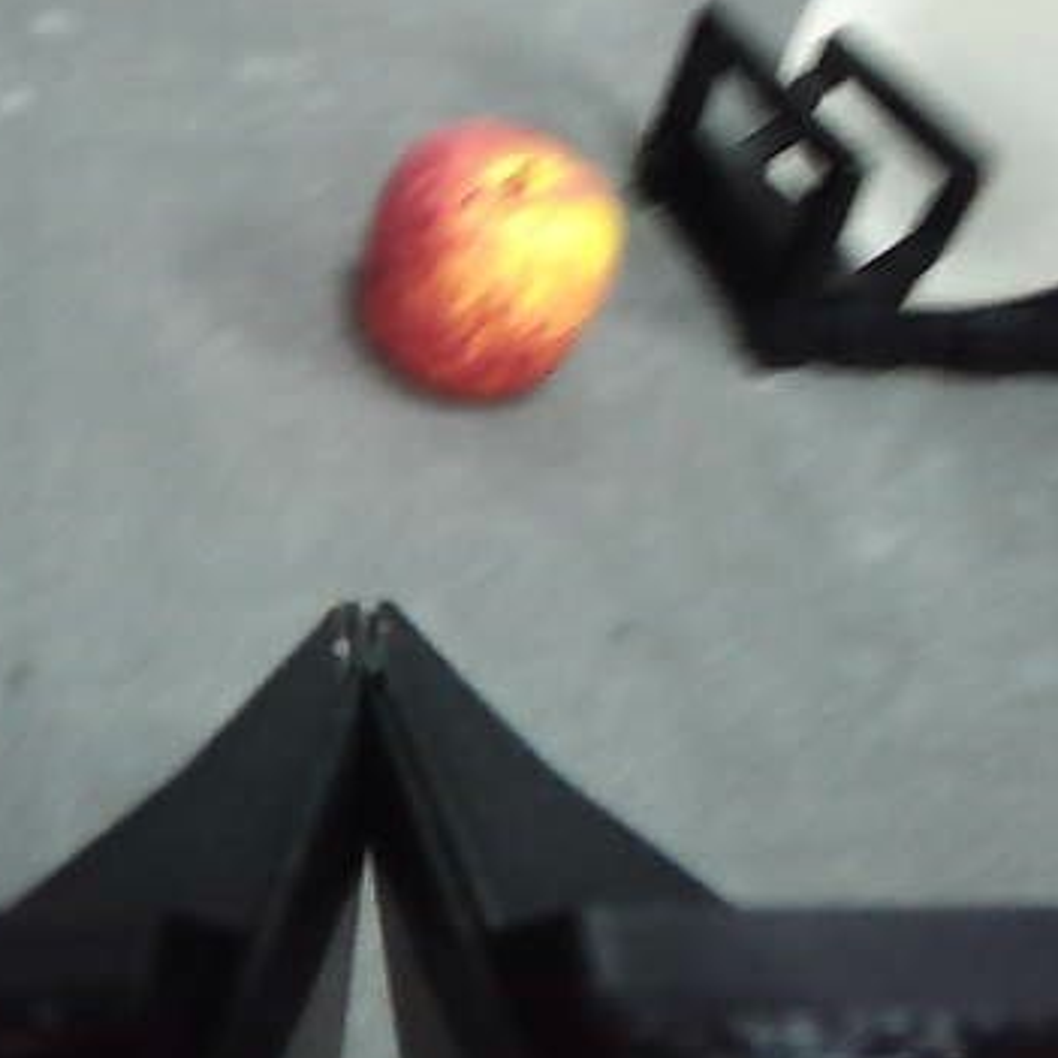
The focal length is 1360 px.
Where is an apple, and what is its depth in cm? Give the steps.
Location: (492, 257)
Opposite edges: (423, 384), (547, 136)
Size in the image = sqrt((547 - 423)^2 + (384 - 136)^2) = 277 px
Real size ≈ 8.2 cm
Depth = focal length * real size / size in the image = 1360 * 8.2 / 277 = 40.3 cm
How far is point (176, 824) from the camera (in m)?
0.089
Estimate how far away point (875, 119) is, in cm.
49.8
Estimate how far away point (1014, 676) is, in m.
0.353
